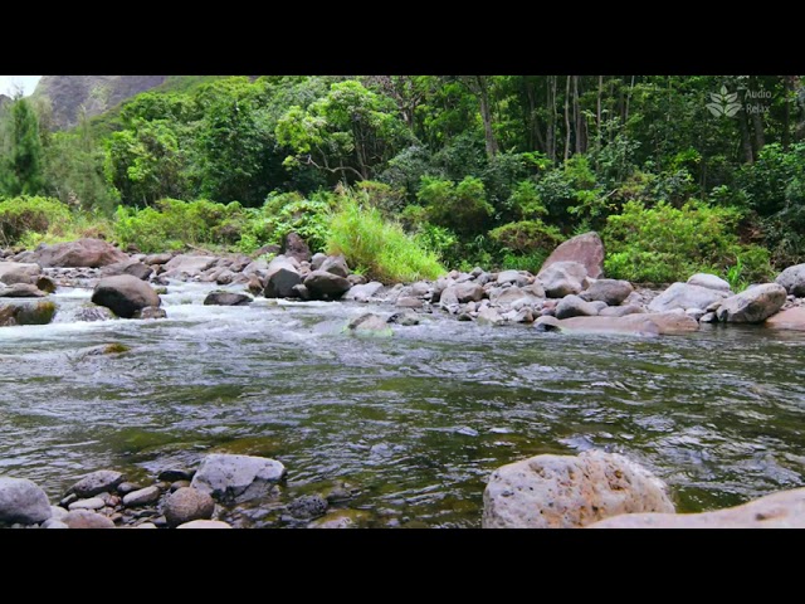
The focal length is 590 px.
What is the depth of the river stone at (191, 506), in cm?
233.6
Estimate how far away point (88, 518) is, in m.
2.193
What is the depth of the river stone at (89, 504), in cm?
241.2
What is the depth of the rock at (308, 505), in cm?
244.1
